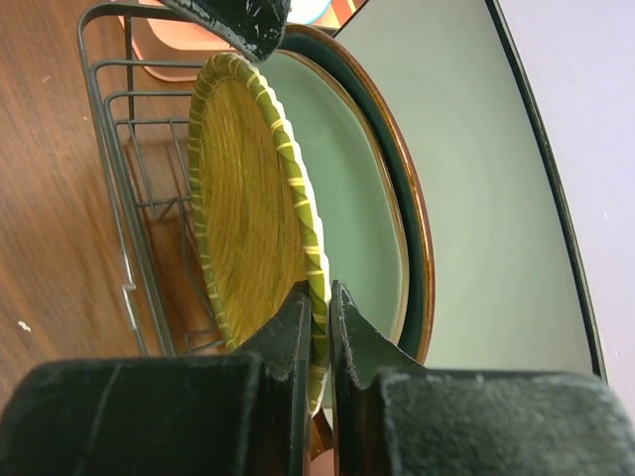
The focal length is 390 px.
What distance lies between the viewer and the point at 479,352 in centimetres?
19.9

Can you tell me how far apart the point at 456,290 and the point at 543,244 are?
5.2cm

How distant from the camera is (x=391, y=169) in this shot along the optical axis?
143 mm

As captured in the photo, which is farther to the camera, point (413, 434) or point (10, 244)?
point (10, 244)

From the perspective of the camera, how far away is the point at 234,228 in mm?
217

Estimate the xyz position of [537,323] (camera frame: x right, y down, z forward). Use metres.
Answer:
(0.093, 0.035, 0.170)

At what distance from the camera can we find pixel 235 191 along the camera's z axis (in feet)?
0.690

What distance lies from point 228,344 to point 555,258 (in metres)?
0.180

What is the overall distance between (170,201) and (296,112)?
0.549ft

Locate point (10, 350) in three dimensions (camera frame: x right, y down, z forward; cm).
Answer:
(-19.2, 6.5, 23.5)

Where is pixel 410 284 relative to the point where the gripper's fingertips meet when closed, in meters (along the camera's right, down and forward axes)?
(0.034, -0.003, 0.000)

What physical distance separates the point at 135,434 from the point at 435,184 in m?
0.192

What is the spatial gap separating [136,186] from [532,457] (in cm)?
31.5

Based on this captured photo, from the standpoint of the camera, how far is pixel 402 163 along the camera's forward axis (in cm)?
13.7

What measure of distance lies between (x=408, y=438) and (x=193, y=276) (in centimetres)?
28.4

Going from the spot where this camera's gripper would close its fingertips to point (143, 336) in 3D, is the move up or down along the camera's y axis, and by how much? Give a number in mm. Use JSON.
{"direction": "down", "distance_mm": 48}

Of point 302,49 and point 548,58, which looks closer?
point 302,49

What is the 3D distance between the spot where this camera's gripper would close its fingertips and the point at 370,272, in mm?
24

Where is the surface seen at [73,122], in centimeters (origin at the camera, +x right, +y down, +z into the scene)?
(-18.2, -8.8, 27.9)

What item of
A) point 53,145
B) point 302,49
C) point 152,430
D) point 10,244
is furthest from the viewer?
point 53,145

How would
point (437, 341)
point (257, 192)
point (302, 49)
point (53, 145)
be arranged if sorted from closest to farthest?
point (302, 49) → point (257, 192) → point (437, 341) → point (53, 145)

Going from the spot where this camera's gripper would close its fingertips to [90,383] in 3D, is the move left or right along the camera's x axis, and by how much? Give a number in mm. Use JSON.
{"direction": "left", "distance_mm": 19}

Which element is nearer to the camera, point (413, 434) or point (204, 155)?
point (413, 434)

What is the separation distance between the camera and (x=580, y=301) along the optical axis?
0.506 feet

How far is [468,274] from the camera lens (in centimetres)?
19.7

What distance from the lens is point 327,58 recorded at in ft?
0.514

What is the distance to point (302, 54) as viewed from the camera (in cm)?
17.1
